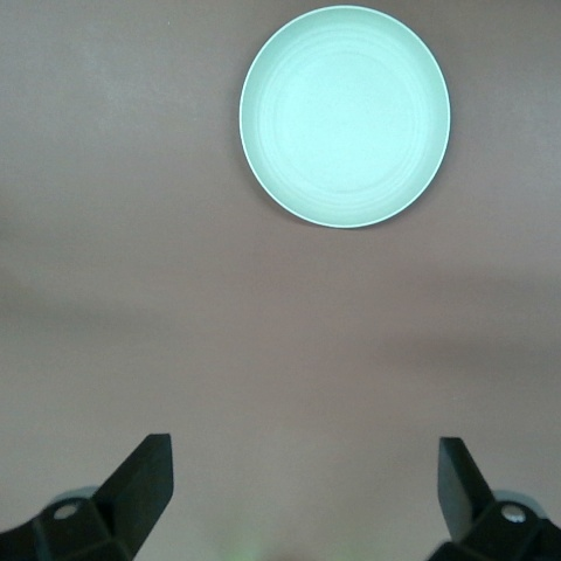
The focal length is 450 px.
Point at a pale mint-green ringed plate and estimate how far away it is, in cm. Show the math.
Location: (345, 108)
Opposite edges: (240, 116), (449, 116)
Span in the image = 449 − 240 = 209 px
Physical span ≈ 22.4 cm
Distance from the camera = focal length × physical span ÷ span in the image = 450 × 22.4 ÷ 209 = 48.2 cm
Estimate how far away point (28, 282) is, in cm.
54.3
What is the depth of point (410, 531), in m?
0.645
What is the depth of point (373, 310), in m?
0.558
